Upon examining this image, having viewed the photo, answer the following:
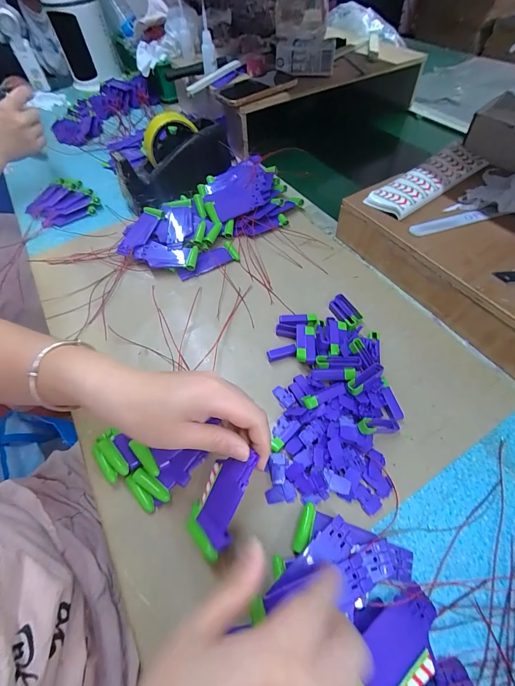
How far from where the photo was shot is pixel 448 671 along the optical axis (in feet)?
0.668

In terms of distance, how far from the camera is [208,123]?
49.2 centimetres

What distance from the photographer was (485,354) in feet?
1.089

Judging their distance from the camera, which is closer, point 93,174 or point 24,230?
point 24,230

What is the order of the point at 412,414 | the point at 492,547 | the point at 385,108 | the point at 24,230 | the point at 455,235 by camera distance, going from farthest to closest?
the point at 385,108
the point at 24,230
the point at 455,235
the point at 412,414
the point at 492,547

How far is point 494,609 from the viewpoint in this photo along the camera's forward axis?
21.9 centimetres

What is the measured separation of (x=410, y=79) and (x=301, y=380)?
0.746 metres

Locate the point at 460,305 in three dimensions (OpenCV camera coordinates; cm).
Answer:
(22.3, -4.1, 33.3)

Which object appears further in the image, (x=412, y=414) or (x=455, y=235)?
(x=455, y=235)

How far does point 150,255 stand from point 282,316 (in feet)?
0.708

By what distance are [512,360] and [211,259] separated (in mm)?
379

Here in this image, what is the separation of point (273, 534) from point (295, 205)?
17.93 inches

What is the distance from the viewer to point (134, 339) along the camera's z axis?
37.3cm

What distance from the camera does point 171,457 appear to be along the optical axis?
0.891 ft

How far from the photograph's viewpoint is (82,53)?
0.758 meters

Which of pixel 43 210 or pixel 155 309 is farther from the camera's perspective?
pixel 43 210

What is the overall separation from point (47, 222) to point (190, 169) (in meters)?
0.263

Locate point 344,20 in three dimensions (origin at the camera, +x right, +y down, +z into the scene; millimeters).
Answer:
(227, -843, 793)

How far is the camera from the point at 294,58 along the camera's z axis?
0.557 m

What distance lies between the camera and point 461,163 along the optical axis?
1.354ft

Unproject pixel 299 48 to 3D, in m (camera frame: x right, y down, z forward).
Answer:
(0.077, -0.536, 0.553)

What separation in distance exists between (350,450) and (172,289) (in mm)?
302

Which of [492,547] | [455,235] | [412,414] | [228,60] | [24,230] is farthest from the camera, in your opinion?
[228,60]
